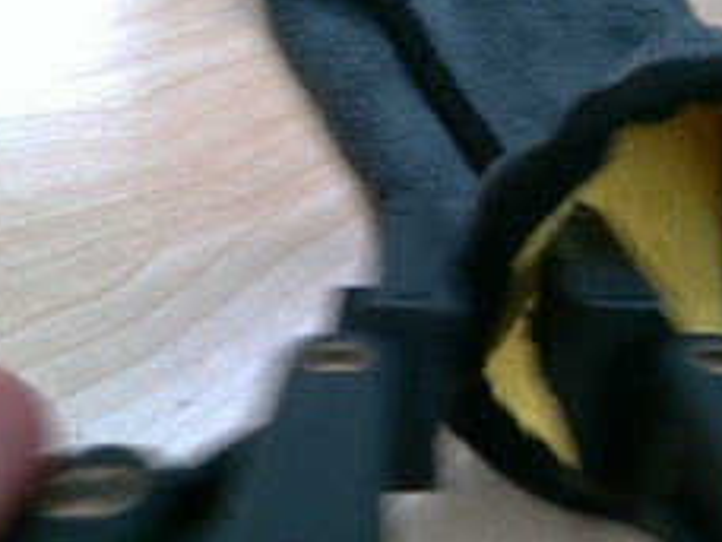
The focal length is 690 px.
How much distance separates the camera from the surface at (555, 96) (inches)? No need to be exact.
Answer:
8 in
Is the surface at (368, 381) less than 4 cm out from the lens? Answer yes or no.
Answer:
No
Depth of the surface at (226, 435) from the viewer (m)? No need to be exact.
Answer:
0.14 m
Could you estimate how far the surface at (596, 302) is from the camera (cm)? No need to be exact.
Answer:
8 cm
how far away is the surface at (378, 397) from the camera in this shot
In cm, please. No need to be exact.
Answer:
7 cm
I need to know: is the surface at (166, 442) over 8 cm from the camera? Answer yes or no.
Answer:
Yes
